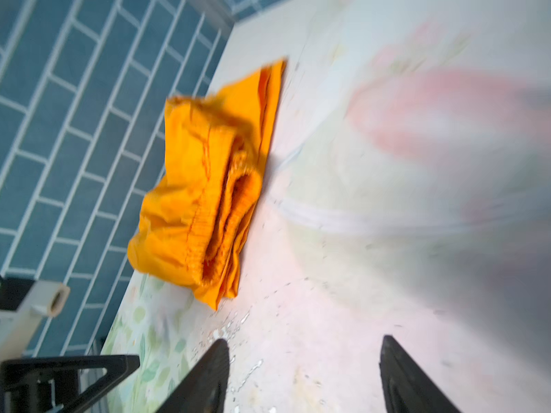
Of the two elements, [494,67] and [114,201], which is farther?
[114,201]

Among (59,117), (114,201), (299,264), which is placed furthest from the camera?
(114,201)

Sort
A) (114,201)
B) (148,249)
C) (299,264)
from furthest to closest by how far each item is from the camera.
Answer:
1. (114,201)
2. (148,249)
3. (299,264)

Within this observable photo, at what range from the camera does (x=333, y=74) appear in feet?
0.871

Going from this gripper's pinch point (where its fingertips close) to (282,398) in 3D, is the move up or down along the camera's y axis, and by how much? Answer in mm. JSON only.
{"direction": "down", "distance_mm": 101}

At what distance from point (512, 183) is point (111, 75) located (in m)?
0.587

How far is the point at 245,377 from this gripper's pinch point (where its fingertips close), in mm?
179

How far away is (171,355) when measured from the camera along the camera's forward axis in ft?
1.085

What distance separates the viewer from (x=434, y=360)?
130 mm

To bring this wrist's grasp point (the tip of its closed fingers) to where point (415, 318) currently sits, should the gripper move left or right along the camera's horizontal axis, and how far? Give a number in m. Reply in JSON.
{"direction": "right", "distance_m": 0.084}

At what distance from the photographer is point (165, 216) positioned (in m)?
0.337

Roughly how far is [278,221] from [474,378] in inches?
7.63

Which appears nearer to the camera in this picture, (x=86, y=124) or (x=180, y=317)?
(x=180, y=317)

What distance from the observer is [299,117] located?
28.5cm

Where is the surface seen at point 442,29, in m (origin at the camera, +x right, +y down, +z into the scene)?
(0.142, -0.141, 0.189)

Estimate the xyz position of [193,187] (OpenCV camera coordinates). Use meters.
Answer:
(-0.105, -0.023, 0.317)

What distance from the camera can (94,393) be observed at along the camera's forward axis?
0.209 m

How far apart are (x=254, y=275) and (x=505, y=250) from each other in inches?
8.46

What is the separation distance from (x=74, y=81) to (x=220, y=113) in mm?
281

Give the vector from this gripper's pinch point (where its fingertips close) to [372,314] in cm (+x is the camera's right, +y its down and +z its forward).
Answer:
(6.3, 2.2, 7.1)

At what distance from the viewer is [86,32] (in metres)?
0.430

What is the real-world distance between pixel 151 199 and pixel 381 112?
32.3 cm

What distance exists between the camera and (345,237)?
197 millimetres

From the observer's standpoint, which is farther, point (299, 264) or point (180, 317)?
point (180, 317)

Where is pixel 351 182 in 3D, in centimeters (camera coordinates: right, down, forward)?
(7.1, -2.0, 20.8)

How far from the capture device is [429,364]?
0.131 meters

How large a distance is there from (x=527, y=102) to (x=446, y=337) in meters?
0.148
